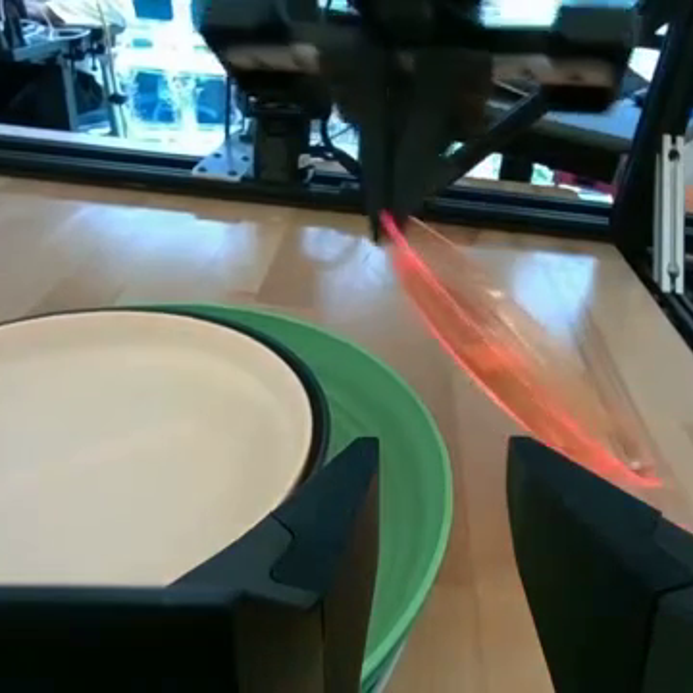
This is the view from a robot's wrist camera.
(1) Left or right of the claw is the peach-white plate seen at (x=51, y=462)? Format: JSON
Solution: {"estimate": "left"}
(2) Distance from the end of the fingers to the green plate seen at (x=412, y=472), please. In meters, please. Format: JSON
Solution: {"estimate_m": 0.163}
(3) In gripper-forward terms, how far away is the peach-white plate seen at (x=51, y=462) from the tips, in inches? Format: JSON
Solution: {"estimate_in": 5.6}
